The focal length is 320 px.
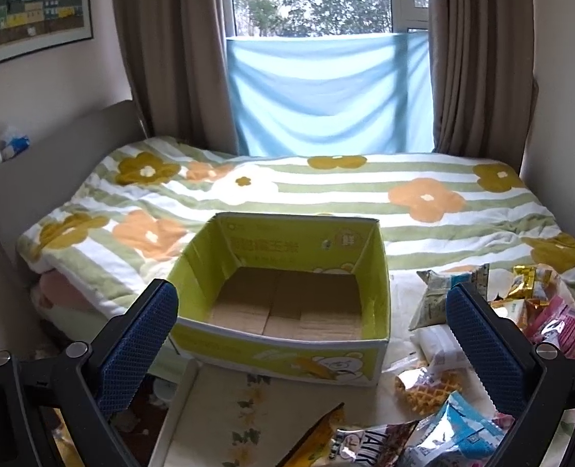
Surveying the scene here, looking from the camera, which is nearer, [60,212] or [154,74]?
[60,212]

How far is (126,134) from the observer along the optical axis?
1.466 meters

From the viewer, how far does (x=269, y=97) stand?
1599 mm

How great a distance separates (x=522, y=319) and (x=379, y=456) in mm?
281

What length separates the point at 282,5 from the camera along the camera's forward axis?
1.338 m

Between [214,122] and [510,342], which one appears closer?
[510,342]

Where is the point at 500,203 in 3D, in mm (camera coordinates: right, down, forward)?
(790, -93, 995)

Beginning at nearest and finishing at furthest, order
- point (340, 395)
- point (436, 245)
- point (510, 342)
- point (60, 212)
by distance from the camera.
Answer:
point (510, 342) → point (340, 395) → point (436, 245) → point (60, 212)

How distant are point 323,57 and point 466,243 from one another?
114.8cm

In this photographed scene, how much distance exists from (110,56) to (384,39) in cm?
145.4

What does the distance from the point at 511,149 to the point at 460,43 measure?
1.959 ft

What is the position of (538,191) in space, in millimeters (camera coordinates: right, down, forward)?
(1172, -161, 1148)

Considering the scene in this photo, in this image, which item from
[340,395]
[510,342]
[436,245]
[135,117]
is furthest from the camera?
[135,117]

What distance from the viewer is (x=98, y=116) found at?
130.3cm

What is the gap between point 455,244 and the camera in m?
0.884

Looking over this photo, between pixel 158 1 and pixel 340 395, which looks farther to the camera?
pixel 158 1

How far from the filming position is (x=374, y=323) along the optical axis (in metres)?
0.443

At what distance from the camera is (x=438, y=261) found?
2.729 ft

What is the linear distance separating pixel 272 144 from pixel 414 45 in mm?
952

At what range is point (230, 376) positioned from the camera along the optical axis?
1.444 feet

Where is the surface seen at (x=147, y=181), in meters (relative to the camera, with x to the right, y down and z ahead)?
(-0.609, -0.210, 1.275)

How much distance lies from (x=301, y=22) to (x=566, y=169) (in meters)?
1.447

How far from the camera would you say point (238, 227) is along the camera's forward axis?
58.8 cm
